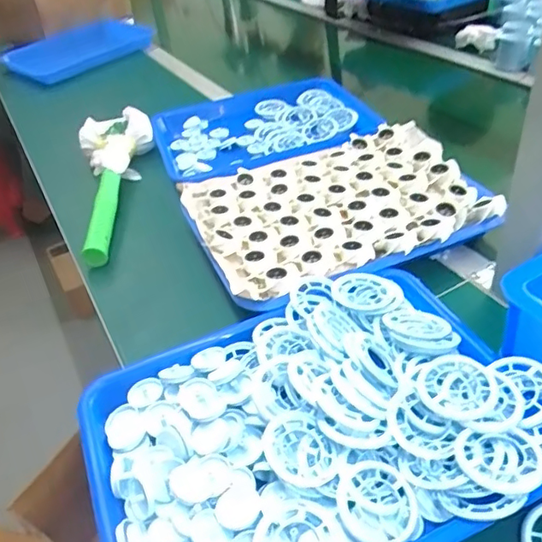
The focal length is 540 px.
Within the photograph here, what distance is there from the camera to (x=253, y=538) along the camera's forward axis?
0.361 meters

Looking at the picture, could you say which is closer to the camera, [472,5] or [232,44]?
[472,5]

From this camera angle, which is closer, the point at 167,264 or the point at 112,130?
the point at 167,264

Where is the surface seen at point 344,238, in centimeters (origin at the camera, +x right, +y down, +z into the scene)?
(8.0, -3.6, 58.5)

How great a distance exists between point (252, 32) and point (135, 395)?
186.5 cm

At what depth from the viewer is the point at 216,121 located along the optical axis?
0.942 m

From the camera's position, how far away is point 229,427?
0.421 metres

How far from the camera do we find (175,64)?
138.7 centimetres

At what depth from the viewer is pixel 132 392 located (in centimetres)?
47.2

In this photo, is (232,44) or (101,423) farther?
(232,44)

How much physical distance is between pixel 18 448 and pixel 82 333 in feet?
1.364

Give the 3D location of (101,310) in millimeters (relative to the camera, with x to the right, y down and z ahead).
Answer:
(-226, 53, 715)

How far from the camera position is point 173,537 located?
1.219 feet

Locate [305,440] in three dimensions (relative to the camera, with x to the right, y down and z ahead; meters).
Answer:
(0.026, 0.126, 0.398)

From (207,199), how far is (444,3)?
2.507 ft

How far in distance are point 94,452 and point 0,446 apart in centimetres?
139.7

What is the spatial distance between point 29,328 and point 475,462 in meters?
1.462

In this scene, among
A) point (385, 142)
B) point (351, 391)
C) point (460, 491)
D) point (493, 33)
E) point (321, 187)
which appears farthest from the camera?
point (493, 33)

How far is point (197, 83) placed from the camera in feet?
4.759

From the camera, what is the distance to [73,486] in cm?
99.9

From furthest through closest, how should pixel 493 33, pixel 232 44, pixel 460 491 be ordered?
pixel 232 44, pixel 493 33, pixel 460 491

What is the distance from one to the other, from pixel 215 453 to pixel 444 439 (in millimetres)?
171

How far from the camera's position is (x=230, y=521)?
370 millimetres
